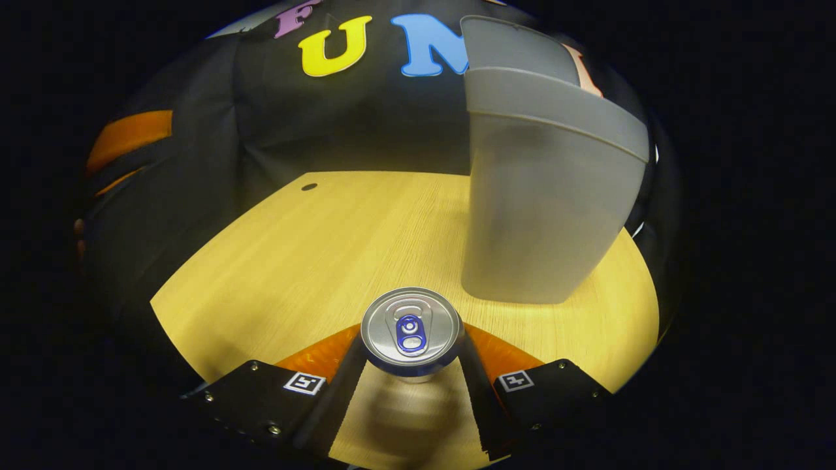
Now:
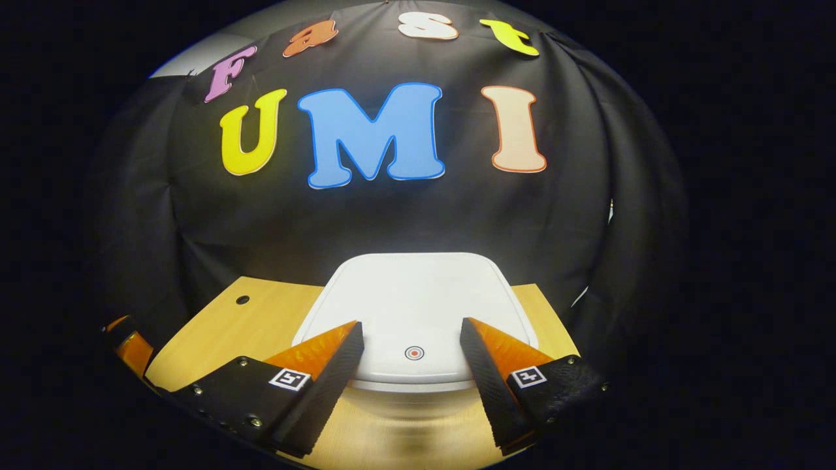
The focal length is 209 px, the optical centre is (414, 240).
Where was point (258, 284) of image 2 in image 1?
[326, 175]
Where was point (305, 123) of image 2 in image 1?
[398, 32]
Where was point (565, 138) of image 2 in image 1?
out of view
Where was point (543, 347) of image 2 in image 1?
[617, 248]
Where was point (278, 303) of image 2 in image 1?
[350, 186]
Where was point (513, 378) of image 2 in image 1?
on the gripper
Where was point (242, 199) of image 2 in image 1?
[321, 94]
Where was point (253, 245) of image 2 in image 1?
[327, 136]
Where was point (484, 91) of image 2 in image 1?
out of view
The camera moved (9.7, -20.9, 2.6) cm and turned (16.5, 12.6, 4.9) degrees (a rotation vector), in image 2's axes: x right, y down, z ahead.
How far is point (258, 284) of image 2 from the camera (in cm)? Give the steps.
In image 1: (326, 175)
Lens distortion: too large to triangulate
Depth ≈ 57.4 cm
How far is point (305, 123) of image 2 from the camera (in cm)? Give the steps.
In image 1: (398, 32)
Lens distortion: too large to triangulate
Depth ≈ 39.6 cm
